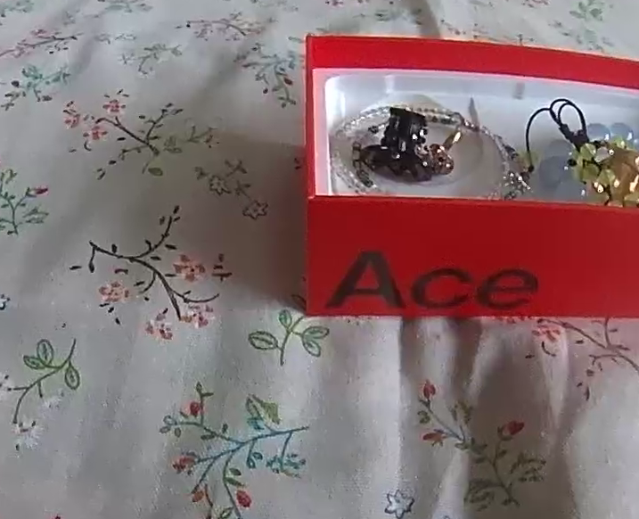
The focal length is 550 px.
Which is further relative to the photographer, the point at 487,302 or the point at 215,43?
the point at 215,43

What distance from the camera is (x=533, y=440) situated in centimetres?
19.4

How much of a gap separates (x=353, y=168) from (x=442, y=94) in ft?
0.20

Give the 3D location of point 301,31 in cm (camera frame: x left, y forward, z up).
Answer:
(0.9, 36.6, 13.3)

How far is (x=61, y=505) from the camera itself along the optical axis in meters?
0.18

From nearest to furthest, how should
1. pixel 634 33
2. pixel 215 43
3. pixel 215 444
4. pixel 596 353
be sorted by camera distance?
pixel 215 444 → pixel 596 353 → pixel 215 43 → pixel 634 33

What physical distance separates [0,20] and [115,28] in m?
0.09

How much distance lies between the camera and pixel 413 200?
0.19 metres

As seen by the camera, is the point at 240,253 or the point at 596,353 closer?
the point at 596,353

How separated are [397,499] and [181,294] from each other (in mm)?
103

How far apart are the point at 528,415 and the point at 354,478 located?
61 millimetres

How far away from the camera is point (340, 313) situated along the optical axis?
9.06 inches

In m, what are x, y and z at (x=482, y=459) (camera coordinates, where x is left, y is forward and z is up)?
(-0.053, 0.199, -0.063)

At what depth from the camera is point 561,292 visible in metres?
0.22

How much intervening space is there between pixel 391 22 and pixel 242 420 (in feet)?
0.88

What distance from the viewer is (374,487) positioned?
7.48 inches

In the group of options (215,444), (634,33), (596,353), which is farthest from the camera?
(634,33)

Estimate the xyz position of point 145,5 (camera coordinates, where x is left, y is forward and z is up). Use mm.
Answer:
(111, 397, 169)

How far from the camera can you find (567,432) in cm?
19.3

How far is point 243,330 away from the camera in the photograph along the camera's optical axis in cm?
22.3

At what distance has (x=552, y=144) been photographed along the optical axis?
23.1 cm

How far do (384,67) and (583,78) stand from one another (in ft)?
0.28

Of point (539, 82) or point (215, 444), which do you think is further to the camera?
point (539, 82)
